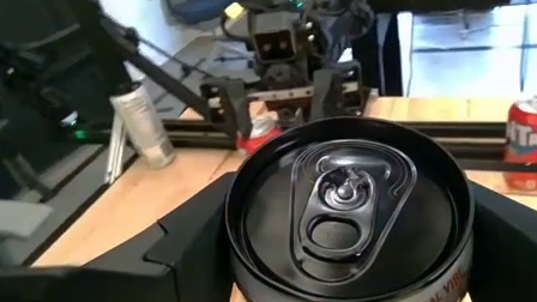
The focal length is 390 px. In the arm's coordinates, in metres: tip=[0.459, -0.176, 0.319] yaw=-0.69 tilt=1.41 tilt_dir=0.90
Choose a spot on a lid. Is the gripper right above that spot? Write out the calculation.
Lid: at (349, 223)
Going straight down, the gripper lands at: (353, 187)
Error right in the image ≈ -0.002 m
Error up in the image ≈ -0.023 m
Image right, in the arm's axes = (cos(yaw), sin(yaw)) = (cos(-0.69), sin(-0.69)) = (0.771, -0.637)
Image up, in the arm's axes = (-sin(yaw), cos(yaw)) = (0.637, 0.771)
Move = error right · image right + error up · image up = -0.002 · (0.771, -0.637) + (-0.023) · (0.637, 0.771) = (-0.016, -0.016) m
Goal = tip + move = (0.459, -0.176) + (-0.016, -0.016) = (0.443, -0.192) m
Length of the move = √((-0.016)² + (-0.016)²) = 0.023 m
Lined up (within 0.02 m)? 0.023 ≥ 0.02, so no
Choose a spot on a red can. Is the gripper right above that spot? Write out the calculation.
Red can: at (536, 132)
Going straight down, the gripper lands at: (353, 187)
Error right in the image ≈ 0.226 m
Error up in the image ≈ 0.306 m
Image right, in the arm's axes = (cos(yaw), sin(yaw)) = (cos(-0.69), sin(-0.69)) = (0.771, -0.637)
Image up, in the arm's axes = (-sin(yaw), cos(yaw)) = (0.637, 0.771)
Move = error right · image right + error up · image up = 0.226 · (0.771, -0.637) + 0.306 · (0.637, 0.771) = (0.369, 0.092) m
Goal = tip + move = (0.459, -0.176) + (0.369, 0.092) = (0.828, -0.084) m
Length of the move = √(0.369² + 0.092²) = 0.380 m
Lined up (within 0.02 m)? 0.380 ≥ 0.02, so no
